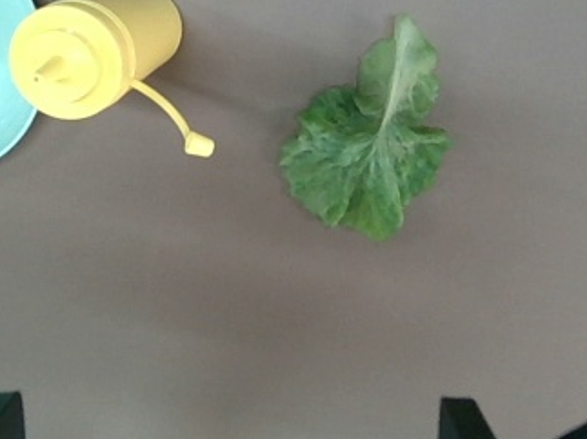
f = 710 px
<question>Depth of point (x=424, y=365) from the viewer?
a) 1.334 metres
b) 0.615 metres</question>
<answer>b) 0.615 metres</answer>
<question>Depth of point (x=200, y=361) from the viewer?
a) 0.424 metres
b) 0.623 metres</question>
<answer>b) 0.623 metres</answer>
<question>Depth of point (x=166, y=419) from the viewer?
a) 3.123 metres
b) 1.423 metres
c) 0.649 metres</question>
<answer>c) 0.649 metres</answer>
